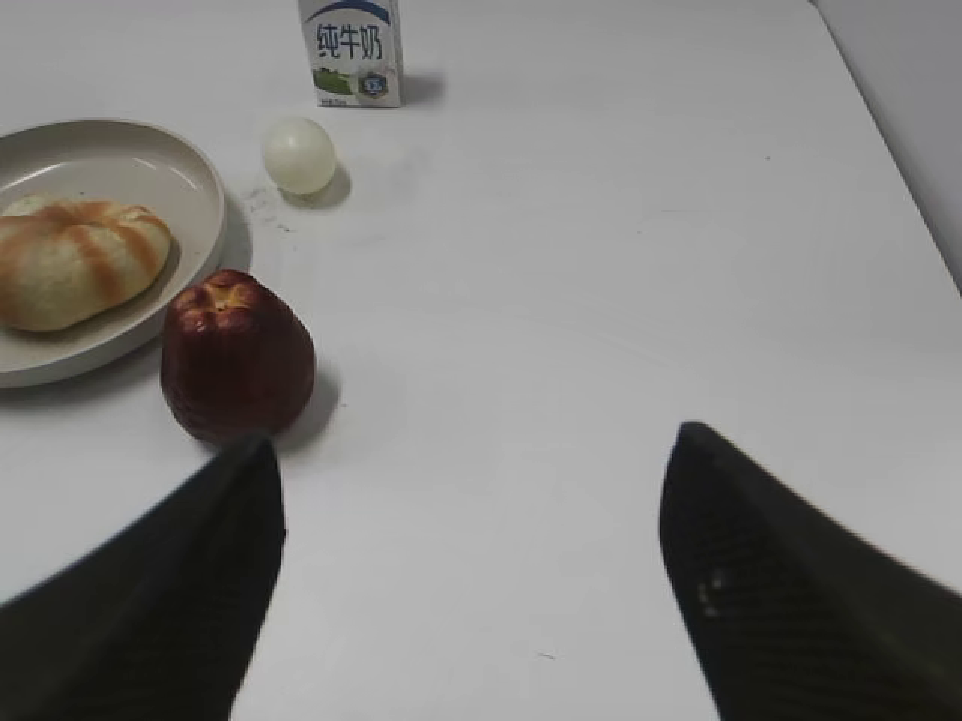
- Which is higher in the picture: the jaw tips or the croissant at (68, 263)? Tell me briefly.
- In the picture, the croissant at (68, 263) appears higher than the jaw tips.
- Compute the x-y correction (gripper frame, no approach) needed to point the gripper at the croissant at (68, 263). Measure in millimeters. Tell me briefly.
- It's 226 millimetres left and 65 millimetres down.
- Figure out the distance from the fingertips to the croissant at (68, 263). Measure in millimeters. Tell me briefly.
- roughly 387 millimetres
